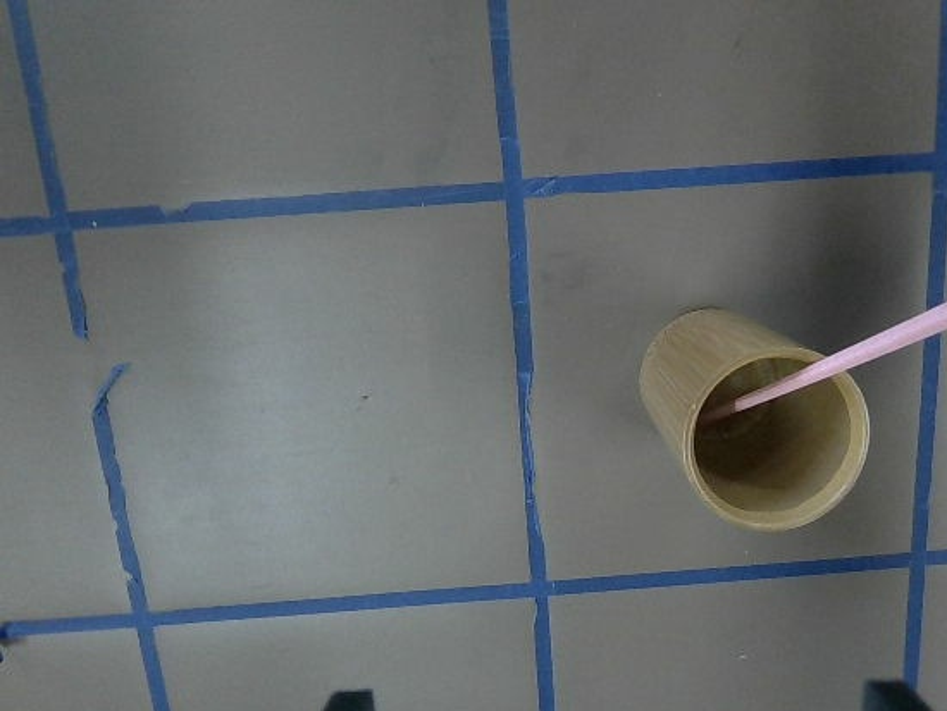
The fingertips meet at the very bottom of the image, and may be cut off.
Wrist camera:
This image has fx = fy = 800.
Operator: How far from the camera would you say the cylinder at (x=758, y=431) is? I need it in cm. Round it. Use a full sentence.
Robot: The range from the camera to the cylinder at (x=758, y=431) is 45 centimetres.
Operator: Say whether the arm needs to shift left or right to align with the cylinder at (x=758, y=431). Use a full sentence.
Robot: The cylinder at (x=758, y=431) lies to the gripper's right.
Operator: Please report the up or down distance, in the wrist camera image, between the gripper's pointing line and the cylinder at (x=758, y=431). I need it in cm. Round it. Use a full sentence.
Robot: In the tool frame, the up-or-down offset from the tool line to the cylinder at (x=758, y=431) is 2 centimetres up.
